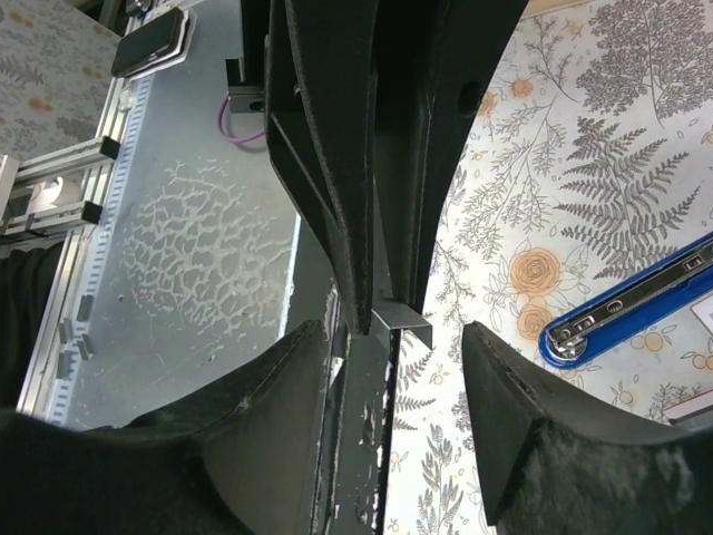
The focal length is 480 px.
The picture puts the point at x=126, y=349 at a depth of 24 inches.
The picture puts the point at x=178, y=369 at a depth of 22 inches.
The picture puts the point at x=191, y=258 at a depth of 24 inches.
